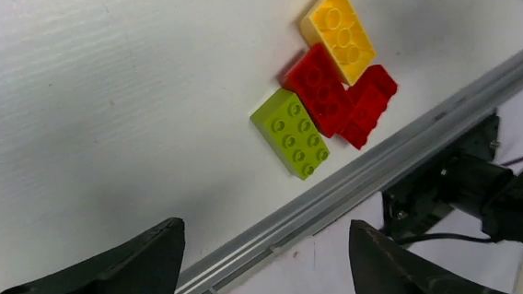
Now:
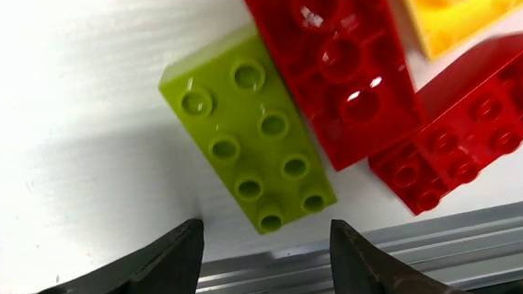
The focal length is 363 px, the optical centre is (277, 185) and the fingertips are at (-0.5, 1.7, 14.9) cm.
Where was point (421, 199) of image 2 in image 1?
[359, 141]
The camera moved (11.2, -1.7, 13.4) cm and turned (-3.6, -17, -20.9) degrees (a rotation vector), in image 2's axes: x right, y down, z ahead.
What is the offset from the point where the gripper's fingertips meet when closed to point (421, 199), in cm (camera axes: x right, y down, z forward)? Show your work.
Same point in image 1: (359, 141)
Lens distortion: small
Without the rotation = (359, 141) rotated by (3.6, 17, 20.9) degrees = (500, 169)
Disparity in x = 500 − 421 = 79 px
Pixels from centre = 500 − 277 = 223 px
Depth = (focal length × move right − pixels from centre × move ahead) / disparity = (363 × 11.2 − 223 × 13.4) / 79 = (4065.6 − 2988.2) / 79 = 1077.4 / 79 = 13.6 cm
Right of the camera = (x − centre x) × depth / focal length = (421 − 277) × 13.6 / 363 = 5.4 cm
Down from the camera = (y − centre y) × depth / focal length = (199 − 185) × 13.6 / 363 = 0.5 cm
From the fingertips = (right, down, depth) − fingertips = (5.4, 0.5, 13.6) − (-0.5, 1.7, 14.9) = (5.9, -1.2, -1.3) cm
Between the fingers? no
